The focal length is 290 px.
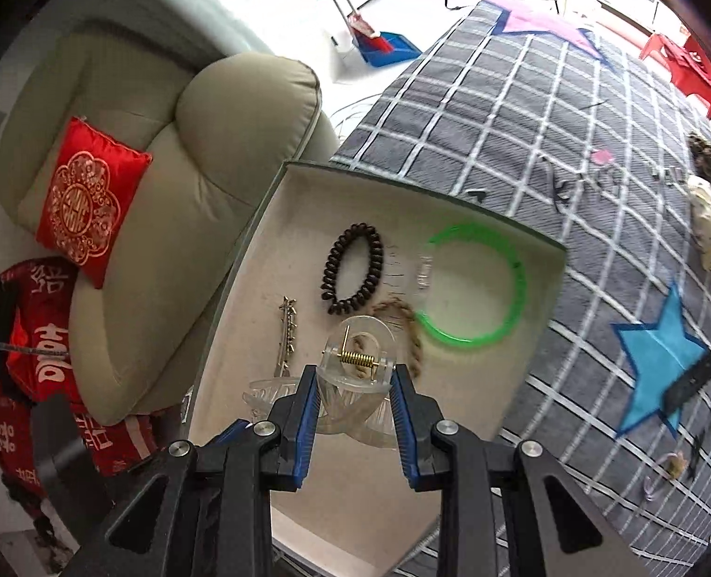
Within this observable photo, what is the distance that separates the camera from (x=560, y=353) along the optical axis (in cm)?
15.4

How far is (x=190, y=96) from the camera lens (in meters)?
0.482

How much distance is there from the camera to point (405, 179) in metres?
0.208

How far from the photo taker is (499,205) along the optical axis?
182 mm

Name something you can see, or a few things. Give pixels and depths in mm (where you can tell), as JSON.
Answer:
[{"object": "green bangle", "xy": [478, 292]}, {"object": "grey checked cloth", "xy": [549, 124], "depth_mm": 174}, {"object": "red cushion", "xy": [90, 194]}, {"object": "tray", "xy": [315, 184], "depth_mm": 217}]

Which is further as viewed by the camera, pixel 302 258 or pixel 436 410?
pixel 302 258

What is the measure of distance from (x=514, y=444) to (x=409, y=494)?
8.4 cm

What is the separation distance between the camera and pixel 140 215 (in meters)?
0.486

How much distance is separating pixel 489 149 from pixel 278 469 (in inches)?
9.36

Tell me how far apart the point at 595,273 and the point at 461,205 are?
11.3cm

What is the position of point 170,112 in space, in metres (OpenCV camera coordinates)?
(-0.539, -0.526, 0.597)

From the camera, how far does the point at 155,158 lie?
524 millimetres

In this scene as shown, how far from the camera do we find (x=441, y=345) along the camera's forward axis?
0.586 feet

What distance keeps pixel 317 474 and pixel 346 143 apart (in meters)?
0.281

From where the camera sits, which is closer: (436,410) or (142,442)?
(436,410)

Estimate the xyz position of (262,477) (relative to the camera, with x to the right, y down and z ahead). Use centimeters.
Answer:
(-2.4, 4.8, 6.0)

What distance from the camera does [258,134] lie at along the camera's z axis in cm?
37.1

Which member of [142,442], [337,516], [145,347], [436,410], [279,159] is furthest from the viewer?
[142,442]
